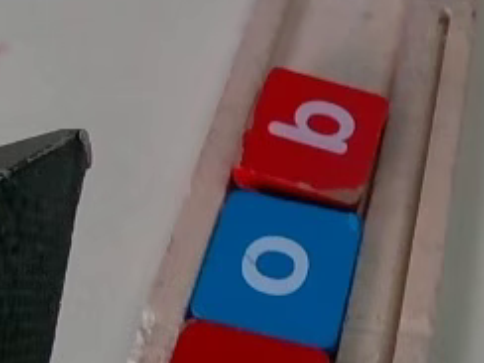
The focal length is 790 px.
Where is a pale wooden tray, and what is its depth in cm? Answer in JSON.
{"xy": [367, 6], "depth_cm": 21.8}
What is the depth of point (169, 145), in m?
0.193
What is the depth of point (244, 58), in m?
0.203
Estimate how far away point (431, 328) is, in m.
0.164
